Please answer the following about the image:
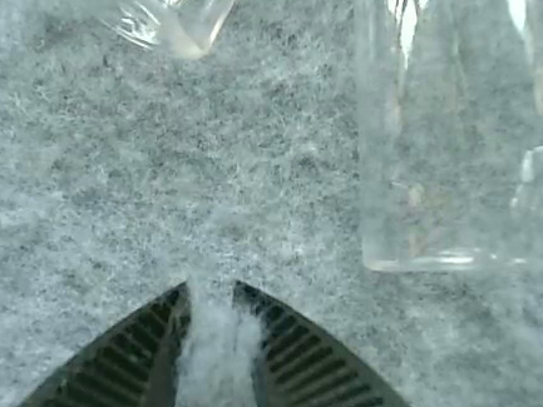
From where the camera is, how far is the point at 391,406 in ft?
0.310

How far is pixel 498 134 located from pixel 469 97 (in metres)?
0.011

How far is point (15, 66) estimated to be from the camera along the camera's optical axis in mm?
133

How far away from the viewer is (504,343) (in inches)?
5.41

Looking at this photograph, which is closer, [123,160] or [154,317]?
[154,317]

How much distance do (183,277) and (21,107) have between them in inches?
2.22

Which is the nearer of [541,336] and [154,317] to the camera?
[154,317]

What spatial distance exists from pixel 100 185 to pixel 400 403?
82 mm

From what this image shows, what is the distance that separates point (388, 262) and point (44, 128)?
88mm

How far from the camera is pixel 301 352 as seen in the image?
0.357 ft

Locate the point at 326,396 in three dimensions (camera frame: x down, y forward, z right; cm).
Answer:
(3.3, 9.7, 0.9)

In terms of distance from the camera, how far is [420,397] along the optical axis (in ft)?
0.443

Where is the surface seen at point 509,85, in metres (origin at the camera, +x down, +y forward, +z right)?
(-0.028, 0.142, 0.057)

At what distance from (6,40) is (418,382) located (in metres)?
0.127

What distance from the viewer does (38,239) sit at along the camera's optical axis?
0.429ft

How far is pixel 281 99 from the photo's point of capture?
13.8cm

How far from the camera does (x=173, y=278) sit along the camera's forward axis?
0.133 meters

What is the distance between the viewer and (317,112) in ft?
0.454

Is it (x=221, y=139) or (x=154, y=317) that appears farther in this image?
(x=221, y=139)

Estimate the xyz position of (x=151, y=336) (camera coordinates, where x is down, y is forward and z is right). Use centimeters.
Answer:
(2.6, 10.8, -2.3)

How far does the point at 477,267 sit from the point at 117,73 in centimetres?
9.8
